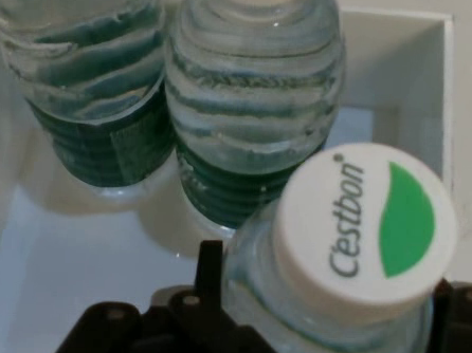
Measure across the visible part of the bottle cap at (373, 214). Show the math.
Physical size: about 3.7 cm
Opposite edges: (323, 314), (404, 153)
Size in pixels = sqrt((404 - 323)^2 + (314 - 153)^2) = 180 px
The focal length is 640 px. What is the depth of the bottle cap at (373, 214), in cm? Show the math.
Depth = focal length * physical size / size in pixels = 640 * 3.7 / 180 = 13.2 cm
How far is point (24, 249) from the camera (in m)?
0.317
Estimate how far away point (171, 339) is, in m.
0.132
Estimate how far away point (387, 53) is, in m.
0.294
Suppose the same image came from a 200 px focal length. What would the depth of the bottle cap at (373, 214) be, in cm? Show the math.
Depth = focal length * physical size / size in pixels = 200 * 3.7 / 180 = 4.1 cm
